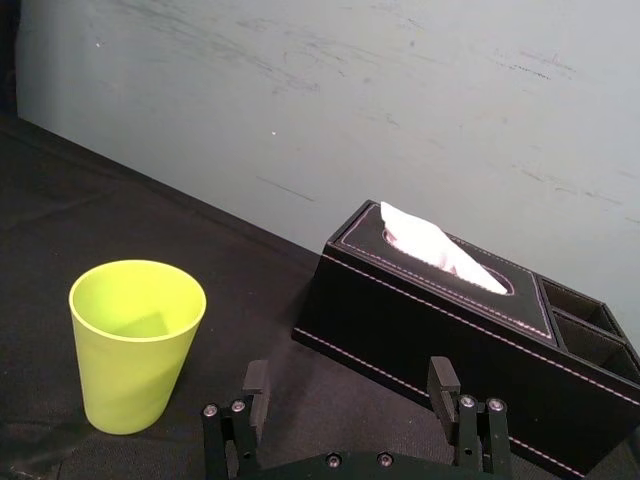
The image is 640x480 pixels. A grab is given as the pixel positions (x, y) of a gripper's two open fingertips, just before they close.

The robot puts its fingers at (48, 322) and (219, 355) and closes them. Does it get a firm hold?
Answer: Yes

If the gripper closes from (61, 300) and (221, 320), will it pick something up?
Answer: Yes

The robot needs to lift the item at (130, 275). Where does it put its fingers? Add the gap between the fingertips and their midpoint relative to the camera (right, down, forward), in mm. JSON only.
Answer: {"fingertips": [[43, 337], [216, 339]], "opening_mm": 85, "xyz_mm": [-101, 50, 211]}

